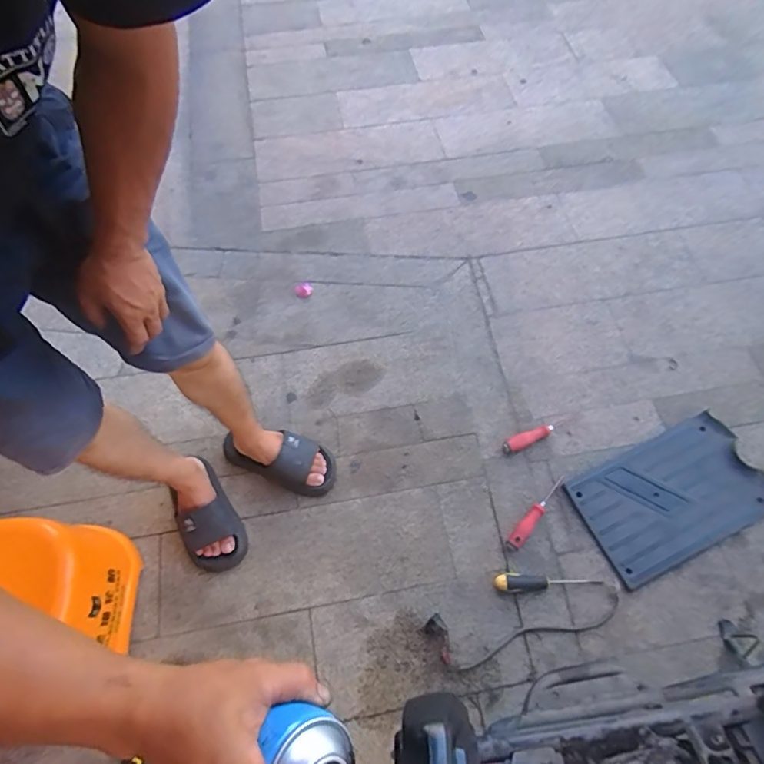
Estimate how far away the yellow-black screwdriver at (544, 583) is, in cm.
98.7
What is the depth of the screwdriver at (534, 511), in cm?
106.4
